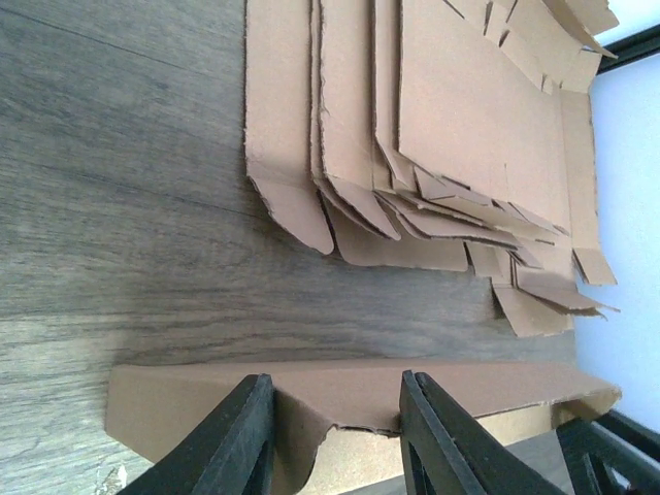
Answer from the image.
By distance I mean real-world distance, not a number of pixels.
Distance (the spot at pixel x=579, y=65, the spot at pixel x=328, y=193) = 0.557 m
farther target (the spot at pixel x=328, y=193, the spot at pixel x=105, y=57) = the spot at pixel x=328, y=193
viewer distance to the spot at pixel x=106, y=292 = 0.195 m
